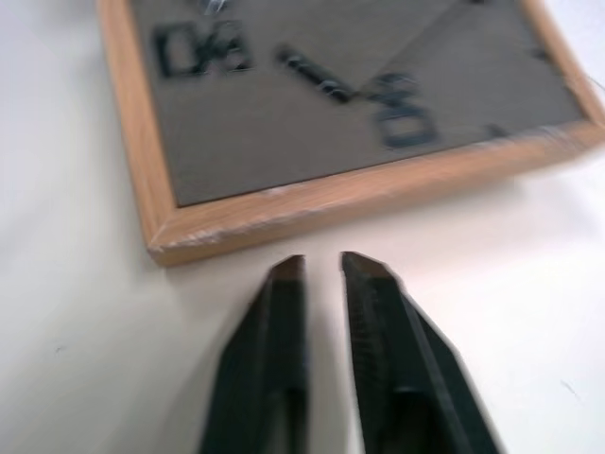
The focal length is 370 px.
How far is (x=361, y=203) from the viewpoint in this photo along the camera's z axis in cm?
10.5

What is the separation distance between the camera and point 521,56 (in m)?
0.13

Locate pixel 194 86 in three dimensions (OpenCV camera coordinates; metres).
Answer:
(-0.030, -0.040, 0.106)

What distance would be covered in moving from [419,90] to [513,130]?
3.2 cm

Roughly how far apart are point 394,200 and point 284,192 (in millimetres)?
33

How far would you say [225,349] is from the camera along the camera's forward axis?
68mm

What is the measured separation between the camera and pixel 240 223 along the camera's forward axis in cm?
9.6

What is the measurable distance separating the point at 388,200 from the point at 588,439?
0.09m

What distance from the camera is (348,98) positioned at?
112 millimetres

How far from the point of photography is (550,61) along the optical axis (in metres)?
0.13

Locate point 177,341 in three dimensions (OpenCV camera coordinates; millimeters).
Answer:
(-33, 31, 101)

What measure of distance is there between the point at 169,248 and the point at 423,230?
0.08 m

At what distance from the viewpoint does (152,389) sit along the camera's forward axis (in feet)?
0.32

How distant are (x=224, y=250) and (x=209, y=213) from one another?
0.01 m

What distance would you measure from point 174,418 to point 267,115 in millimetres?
85

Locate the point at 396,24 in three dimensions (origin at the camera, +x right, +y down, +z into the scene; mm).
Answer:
(33, -67, 122)

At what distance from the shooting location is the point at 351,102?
4.40 inches

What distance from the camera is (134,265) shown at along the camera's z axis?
0.351 ft
